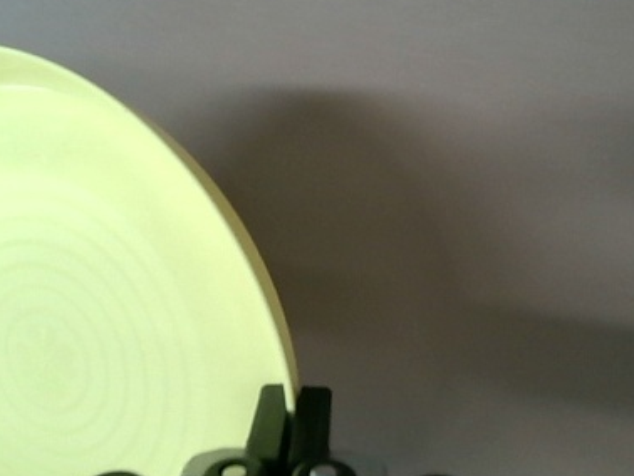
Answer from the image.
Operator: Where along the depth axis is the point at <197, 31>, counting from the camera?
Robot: 0.269 meters
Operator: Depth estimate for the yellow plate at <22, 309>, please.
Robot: 0.206 meters
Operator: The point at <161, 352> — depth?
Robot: 0.187 meters
